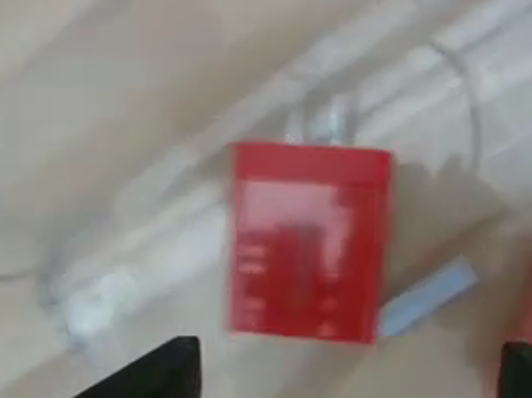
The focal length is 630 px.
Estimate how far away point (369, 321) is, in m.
0.17
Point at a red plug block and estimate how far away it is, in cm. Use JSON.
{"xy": [311, 193], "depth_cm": 17.5}
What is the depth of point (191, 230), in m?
0.21
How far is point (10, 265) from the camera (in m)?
0.22
